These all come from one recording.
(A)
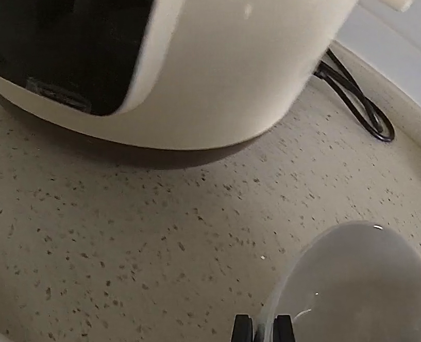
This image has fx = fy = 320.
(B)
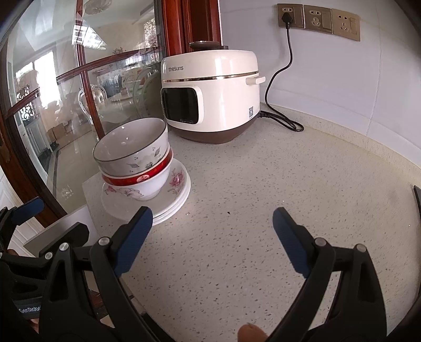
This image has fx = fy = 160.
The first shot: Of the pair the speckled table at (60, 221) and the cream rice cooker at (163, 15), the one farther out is the speckled table.
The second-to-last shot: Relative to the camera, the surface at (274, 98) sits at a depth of 16.0 cm.
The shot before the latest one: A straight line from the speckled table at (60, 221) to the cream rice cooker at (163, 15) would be 11.3 cm long.
